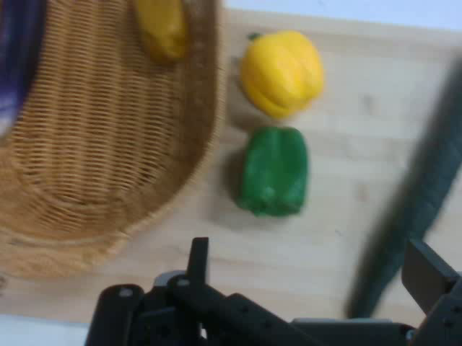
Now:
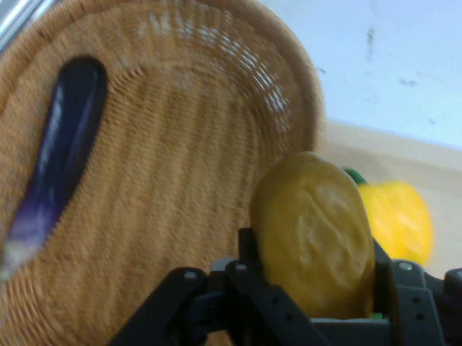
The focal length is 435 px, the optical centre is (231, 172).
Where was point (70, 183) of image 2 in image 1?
[29, 72]
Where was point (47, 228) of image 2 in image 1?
[15, 109]
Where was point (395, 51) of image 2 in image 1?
out of view
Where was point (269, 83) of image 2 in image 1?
out of view
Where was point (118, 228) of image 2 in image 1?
[76, 109]
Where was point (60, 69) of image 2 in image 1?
out of view
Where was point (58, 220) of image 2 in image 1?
[24, 106]
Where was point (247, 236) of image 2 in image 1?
moved
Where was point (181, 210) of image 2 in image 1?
[127, 90]
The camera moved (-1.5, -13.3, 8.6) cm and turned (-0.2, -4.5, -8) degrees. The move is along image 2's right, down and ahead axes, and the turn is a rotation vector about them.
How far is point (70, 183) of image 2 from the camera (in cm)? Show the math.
Match in image 1: (29, 72)
Lens distortion: small
Without the rotation = (29, 72) rotated by (0.2, 4.5, 8) degrees = (84, 50)
Shift in y = 50 - 183 = -133 px
Pixels from centre = 50 - 172 = -122 px
Depth = (focal length × move down - pixels from centre × move ahead) / shift = (435 × (-13.3) - (-122) × 8.6) / (-133) = (-5785.5 - (-1049.2)) / (-133) = -4736.3 / (-133) = 35.6 cm
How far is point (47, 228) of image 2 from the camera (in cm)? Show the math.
Match in image 1: (15, 109)
Lens distortion: small
Without the rotation = (15, 109) rotated by (0.2, 4.5, 8) degrees = (66, 83)
Shift in y = 83 - 228 = -145 px
Pixels from centre = 83 - 172 = -89 px
Depth = (focal length × move down - pixels from centre × move ahead) / shift = (435 × (-13.3) - (-89) × 8.6) / (-145) = (-5785.5 - (-765.4)) / (-145) = -5020.1 / (-145) = 34.6 cm
